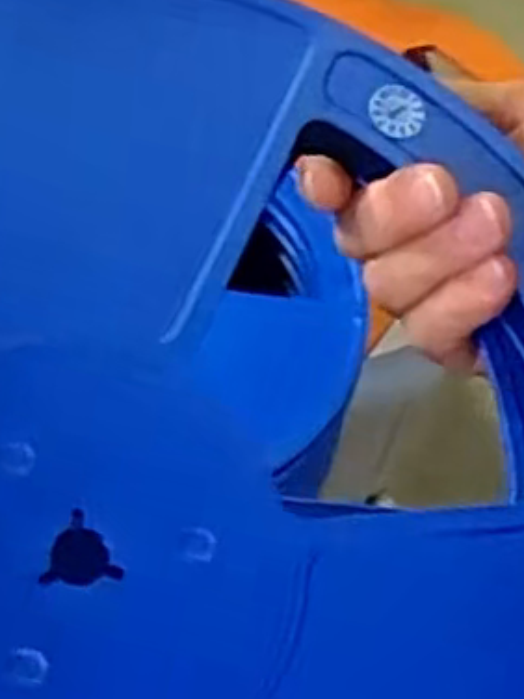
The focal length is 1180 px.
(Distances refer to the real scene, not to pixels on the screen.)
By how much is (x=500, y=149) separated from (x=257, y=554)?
0.440 feet

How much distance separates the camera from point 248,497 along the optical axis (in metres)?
0.29

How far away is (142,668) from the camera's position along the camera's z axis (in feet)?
0.89

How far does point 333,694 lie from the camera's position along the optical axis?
0.28 meters

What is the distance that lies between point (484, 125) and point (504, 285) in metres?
0.05

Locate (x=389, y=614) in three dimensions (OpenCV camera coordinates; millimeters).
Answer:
(31, 64, 291)

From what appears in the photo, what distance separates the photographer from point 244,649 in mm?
278

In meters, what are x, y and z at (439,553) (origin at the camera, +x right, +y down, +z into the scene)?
(0.044, 0.050, 0.297)

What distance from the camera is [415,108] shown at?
1.083 ft

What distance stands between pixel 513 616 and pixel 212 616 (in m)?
0.08

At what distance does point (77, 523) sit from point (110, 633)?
26 millimetres

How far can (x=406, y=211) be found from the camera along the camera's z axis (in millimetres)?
318

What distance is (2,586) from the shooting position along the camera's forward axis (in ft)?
0.89

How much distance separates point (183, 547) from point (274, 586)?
24 mm

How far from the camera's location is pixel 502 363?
333mm

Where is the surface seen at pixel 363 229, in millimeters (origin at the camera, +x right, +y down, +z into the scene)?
(28, -34, 334)

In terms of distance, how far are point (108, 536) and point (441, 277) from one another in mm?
114

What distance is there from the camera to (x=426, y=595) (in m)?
0.29
